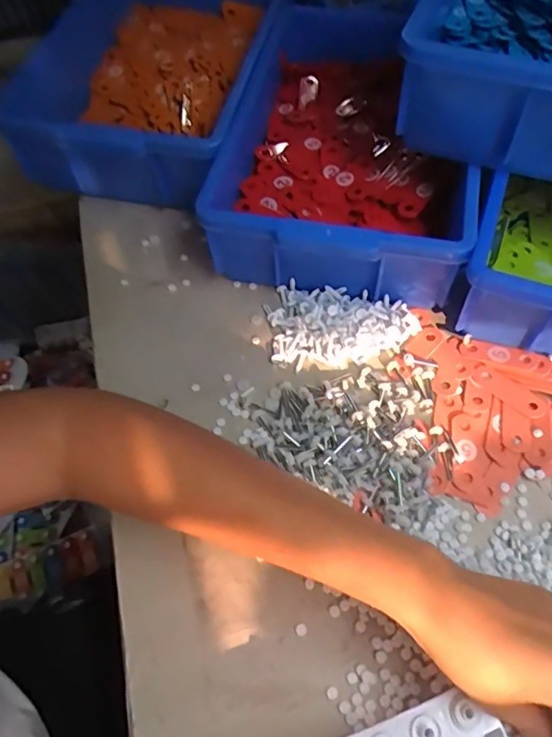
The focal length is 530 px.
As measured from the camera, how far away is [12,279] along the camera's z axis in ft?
3.059

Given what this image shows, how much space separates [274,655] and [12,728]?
18.2cm

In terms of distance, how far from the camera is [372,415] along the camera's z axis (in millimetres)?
443

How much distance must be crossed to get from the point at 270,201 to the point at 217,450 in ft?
0.942

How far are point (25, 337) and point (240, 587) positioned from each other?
2.861 feet

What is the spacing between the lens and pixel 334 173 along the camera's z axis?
0.549 metres

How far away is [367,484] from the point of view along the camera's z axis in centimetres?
41.6

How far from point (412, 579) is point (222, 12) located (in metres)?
0.735

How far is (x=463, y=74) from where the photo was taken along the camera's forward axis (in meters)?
0.436

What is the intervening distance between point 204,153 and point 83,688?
1.645 feet

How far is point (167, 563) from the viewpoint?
0.399m

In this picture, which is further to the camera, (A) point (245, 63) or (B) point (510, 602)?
(A) point (245, 63)

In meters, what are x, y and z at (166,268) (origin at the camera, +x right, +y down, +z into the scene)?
(-0.111, -0.102, 0.549)

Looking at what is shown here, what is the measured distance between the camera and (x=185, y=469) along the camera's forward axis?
314 mm

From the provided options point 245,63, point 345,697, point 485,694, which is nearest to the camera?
point 485,694

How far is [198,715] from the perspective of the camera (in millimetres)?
345

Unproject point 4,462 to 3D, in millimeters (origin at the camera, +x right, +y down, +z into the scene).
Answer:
(-154, 54, 307)

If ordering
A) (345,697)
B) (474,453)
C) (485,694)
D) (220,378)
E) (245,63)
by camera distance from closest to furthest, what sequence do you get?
(485,694), (345,697), (474,453), (220,378), (245,63)

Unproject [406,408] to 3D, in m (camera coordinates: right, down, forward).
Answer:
(0.114, 0.035, 0.454)

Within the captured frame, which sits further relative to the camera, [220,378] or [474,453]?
[220,378]

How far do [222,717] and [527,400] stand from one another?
34.3 centimetres

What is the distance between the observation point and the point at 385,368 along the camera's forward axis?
0.483m
